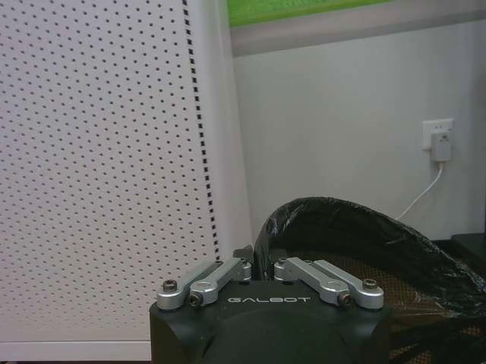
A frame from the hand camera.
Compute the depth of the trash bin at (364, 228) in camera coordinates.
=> 28.6 centimetres.
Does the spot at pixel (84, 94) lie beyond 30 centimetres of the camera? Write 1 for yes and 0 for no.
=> 1
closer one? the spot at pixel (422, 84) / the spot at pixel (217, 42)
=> The spot at pixel (217, 42).
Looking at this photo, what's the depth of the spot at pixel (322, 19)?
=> 84.1 centimetres.
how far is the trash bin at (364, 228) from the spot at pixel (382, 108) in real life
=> 70.1 centimetres.
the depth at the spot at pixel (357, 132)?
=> 89.0 centimetres.
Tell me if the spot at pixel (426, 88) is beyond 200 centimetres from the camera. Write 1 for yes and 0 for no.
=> 0
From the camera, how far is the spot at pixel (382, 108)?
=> 86.7 centimetres.
